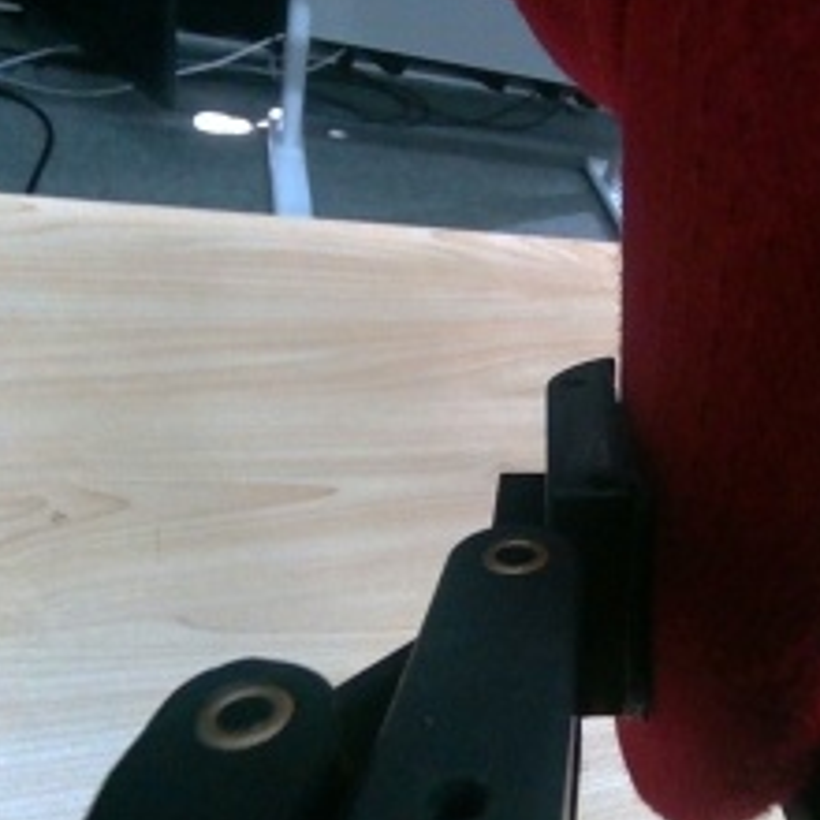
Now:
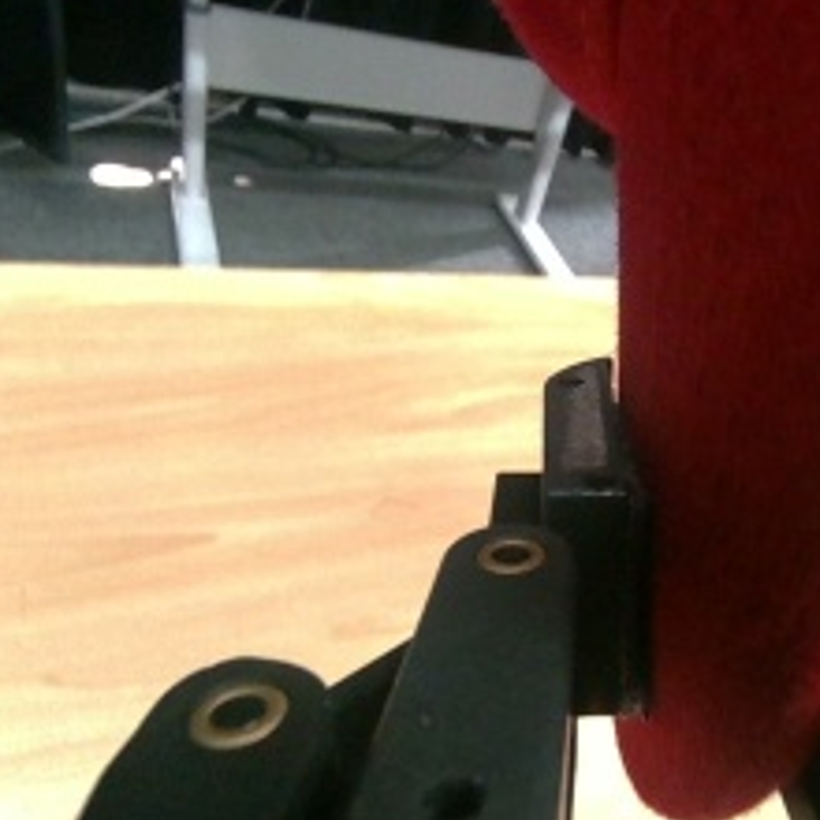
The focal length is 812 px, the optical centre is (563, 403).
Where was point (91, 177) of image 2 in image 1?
[193, 123]
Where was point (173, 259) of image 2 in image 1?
[268, 207]
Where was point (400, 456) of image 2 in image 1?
[514, 421]
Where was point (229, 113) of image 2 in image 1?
[326, 65]
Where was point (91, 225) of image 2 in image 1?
[191, 171]
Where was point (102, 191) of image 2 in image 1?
[202, 138]
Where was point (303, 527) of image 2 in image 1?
[421, 487]
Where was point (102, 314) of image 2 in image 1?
[227, 261]
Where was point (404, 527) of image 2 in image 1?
hidden
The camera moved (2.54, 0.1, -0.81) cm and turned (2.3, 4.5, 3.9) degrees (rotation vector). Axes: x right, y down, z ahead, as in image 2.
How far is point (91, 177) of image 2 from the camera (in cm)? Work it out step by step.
Match in image 1: (193, 123)
Lens distortion: small
Without the rotation = (193, 123) rotated by (-2.3, -4.5, -3.9) degrees = (100, 177)
Parallax in x = 100 − 91 = 9 px, too small to triangulate
Estimated depth ≈ 155.9 cm
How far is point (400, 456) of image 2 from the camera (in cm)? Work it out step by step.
Match in image 1: (514, 421)
Lens distortion: small
Without the rotation = (514, 421) rotated by (-2.3, -4.5, -3.9) degrees = (452, 459)
Parallax in x = 452 − 400 = 52 px
Pixels from centre = 452 − 563 = -111 px
Depth = (focal length × move right − pixels from centre × move ahead) ÷ parallax = (812 × 2.54 − (-111) × (-0.81)) ÷ 52 = (2062.48 − 89.91) ÷ 52 = 1972.57 ÷ 52 = 37.9 cm
